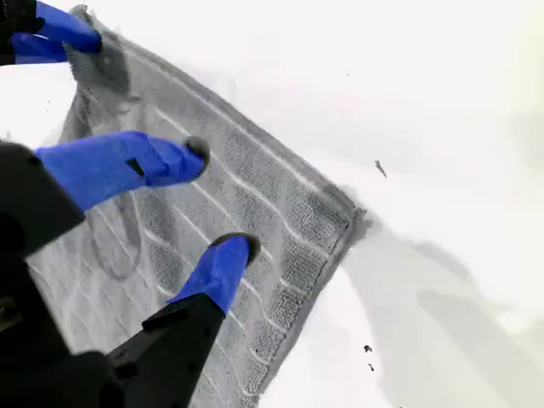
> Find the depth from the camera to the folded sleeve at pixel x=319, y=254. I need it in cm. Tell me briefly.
There isn't a folded sleeve in this view.
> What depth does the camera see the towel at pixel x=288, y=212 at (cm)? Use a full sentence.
The distance from the camera to the towel at pixel x=288, y=212 is 21.0 centimeters.
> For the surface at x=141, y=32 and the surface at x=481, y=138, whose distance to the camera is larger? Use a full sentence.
In terms of distance to the camera, between the surface at x=141, y=32 and the surface at x=481, y=138 the larger belongs to the surface at x=141, y=32.
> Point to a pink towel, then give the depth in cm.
I don't see the pink towel anywhere in the frame.
